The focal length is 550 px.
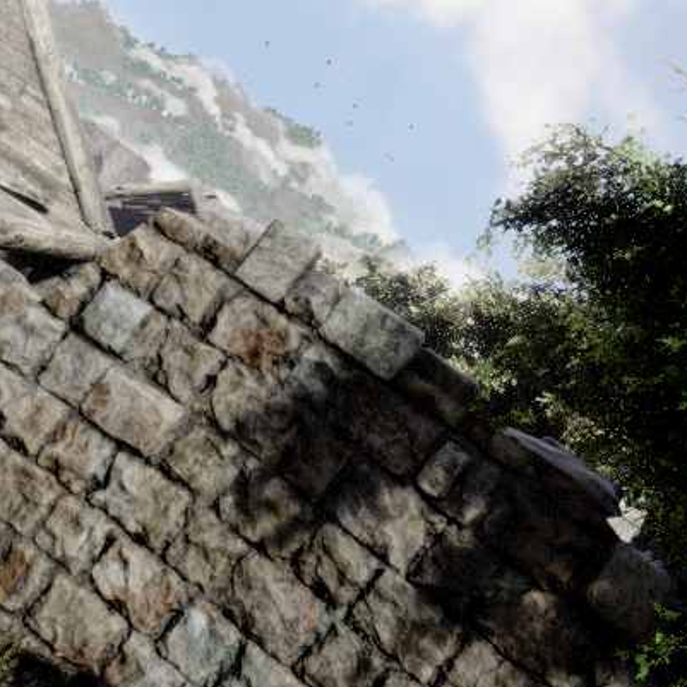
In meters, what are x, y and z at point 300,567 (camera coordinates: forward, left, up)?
(3.16, 0.26, -1.31)

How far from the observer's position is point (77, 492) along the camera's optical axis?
126 inches

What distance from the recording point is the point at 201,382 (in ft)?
10.8

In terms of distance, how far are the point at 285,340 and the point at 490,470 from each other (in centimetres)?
140

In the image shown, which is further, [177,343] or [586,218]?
[586,218]

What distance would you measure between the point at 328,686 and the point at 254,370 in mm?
1848

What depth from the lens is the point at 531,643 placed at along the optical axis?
3.11 meters

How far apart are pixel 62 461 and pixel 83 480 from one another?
18 cm

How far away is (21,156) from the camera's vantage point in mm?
8226

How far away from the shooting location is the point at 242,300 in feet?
11.0

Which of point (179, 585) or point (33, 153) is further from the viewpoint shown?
point (33, 153)

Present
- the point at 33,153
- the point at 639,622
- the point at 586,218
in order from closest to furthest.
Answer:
the point at 639,622, the point at 586,218, the point at 33,153

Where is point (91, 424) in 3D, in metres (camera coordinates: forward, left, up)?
(3.25, 1.58, -0.51)

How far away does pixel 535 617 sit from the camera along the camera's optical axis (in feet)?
10.3

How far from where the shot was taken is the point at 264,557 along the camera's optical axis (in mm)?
3163

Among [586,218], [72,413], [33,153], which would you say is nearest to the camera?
[72,413]

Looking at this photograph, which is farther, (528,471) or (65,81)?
(65,81)

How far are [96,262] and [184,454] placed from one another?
136 cm

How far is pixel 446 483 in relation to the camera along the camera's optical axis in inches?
125

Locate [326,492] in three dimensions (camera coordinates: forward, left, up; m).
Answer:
(3.22, 0.11, -0.88)

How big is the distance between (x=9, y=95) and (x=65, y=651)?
8794mm

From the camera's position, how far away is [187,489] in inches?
126

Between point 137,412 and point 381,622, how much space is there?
187 centimetres
